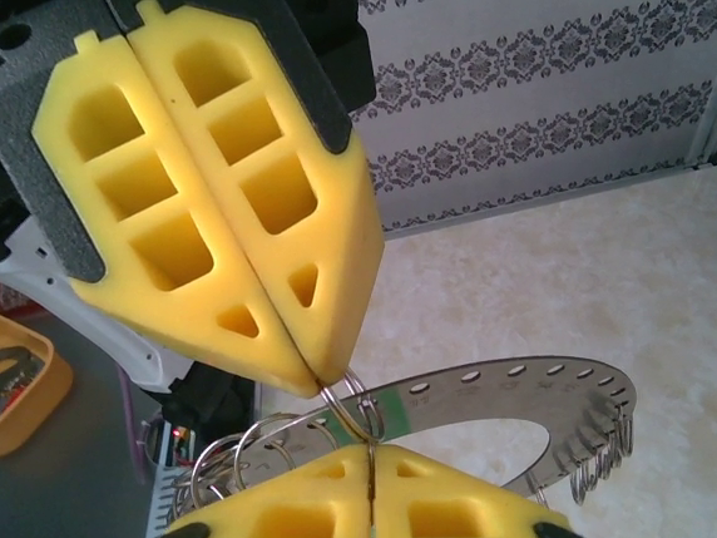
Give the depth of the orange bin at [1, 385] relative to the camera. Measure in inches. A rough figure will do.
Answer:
28 inches
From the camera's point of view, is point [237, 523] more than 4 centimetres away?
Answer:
Yes
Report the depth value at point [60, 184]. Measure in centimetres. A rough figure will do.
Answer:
8 centimetres
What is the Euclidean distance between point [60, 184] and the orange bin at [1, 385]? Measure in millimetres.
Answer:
808 millimetres
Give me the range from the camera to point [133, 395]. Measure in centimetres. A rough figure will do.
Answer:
67 centimetres
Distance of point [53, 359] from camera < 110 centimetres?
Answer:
Yes
